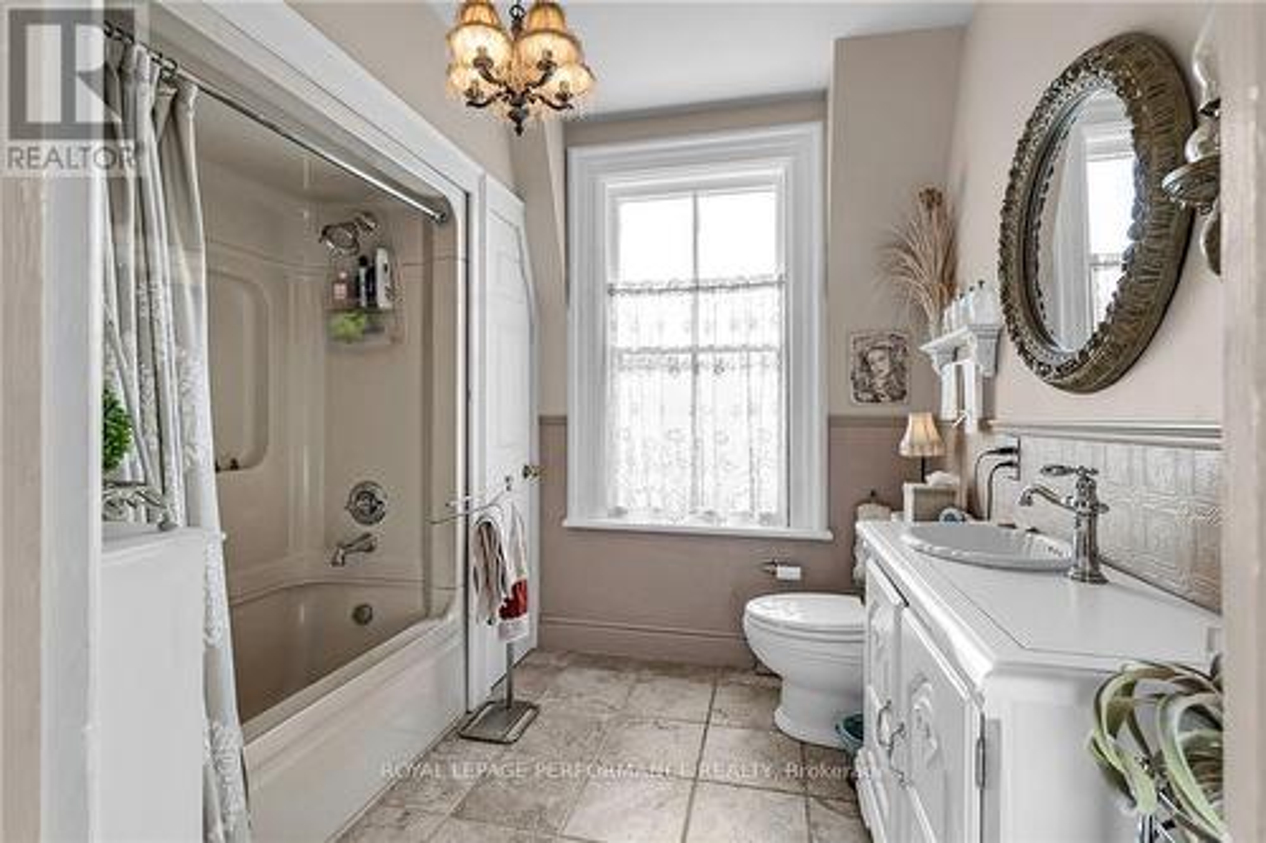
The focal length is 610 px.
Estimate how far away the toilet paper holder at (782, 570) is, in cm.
292.8
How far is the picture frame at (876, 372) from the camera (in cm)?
283.4
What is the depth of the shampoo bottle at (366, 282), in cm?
270.1
